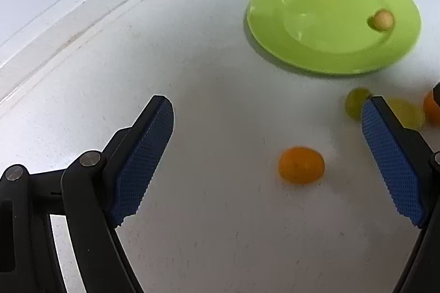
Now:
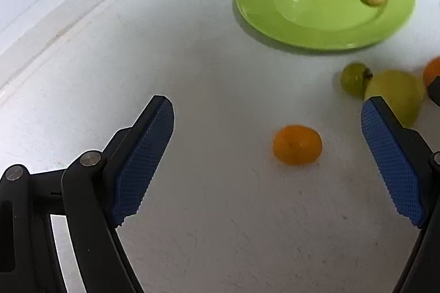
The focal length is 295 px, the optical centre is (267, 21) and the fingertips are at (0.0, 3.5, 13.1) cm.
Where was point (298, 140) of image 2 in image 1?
[302, 161]
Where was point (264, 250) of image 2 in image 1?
[265, 261]
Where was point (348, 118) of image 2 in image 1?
[351, 142]
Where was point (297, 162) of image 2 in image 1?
[300, 181]
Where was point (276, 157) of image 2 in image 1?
[280, 176]
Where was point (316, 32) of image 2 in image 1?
[323, 54]
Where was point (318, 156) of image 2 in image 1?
[320, 176]
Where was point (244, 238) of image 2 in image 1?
[247, 250]
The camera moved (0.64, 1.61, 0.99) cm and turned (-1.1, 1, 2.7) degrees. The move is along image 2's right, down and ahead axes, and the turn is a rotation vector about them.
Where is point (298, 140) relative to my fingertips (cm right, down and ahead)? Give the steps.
Match in image 1: (302, 161)
Lens distortion: too large to triangulate
Depth by eye ≈ 19.3 cm
Right of the camera ≈ 2.2 cm
Down from the camera ≈ 8.3 cm
From the fingertips = (right, down, depth) - fingertips = (2.2, 8.3, 19.3) - (0.0, 3.5, 13.1) = (2.2, 4.8, 6.2) cm
Would the fingertips close on that exact spot? no
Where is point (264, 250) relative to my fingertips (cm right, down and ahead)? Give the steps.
Match in image 1: (265, 261)
Lens distortion: too large to triangulate
Depth by eye ≈ 15.3 cm
Right of the camera ≈ -0.2 cm
Down from the camera ≈ 15.2 cm
From the fingertips = (right, down, depth) - fingertips = (-0.2, 15.2, 15.3) - (0.0, 3.5, 13.1) = (-0.2, 11.7, 2.2) cm
Would the fingertips close on that exact spot? no
